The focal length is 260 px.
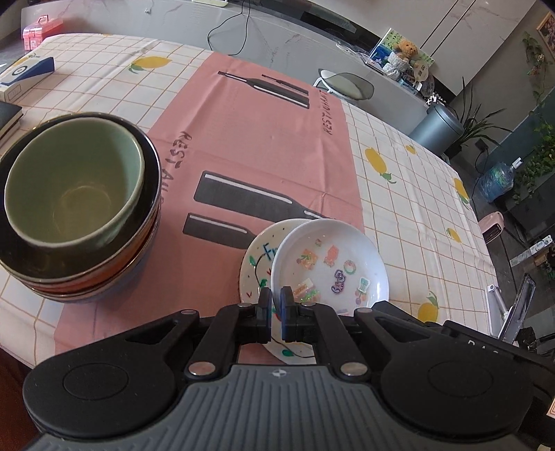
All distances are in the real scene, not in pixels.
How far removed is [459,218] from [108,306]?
627 millimetres

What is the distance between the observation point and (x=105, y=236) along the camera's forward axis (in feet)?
0.37

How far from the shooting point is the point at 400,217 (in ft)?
1.21

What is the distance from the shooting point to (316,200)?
311mm

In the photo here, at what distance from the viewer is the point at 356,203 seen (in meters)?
0.34

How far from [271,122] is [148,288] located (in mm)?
283

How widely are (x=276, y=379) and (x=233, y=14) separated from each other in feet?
4.99

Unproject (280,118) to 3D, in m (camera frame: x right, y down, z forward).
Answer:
(0.004, -0.175, 0.372)

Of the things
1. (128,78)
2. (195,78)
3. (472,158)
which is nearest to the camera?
(128,78)

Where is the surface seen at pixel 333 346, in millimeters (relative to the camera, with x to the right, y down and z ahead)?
(16, 34, 70)

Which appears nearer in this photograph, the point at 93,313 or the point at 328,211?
the point at 93,313

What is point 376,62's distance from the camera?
1.32 meters

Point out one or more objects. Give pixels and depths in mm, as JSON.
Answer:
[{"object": "painted plate", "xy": [257, 267], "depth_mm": 217}, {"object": "pink mat", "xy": [260, 139], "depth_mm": 328}, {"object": "lemon tablecloth", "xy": [416, 208], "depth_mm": 403}, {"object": "white sticker dish", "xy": [330, 257], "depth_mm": 183}, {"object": "green bowl", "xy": [73, 184], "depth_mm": 142}]

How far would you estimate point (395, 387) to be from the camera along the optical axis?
0.05 m

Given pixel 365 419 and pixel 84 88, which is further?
pixel 84 88

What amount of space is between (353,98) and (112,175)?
1.28m

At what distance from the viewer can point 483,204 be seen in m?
1.77

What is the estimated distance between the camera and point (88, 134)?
13.3cm
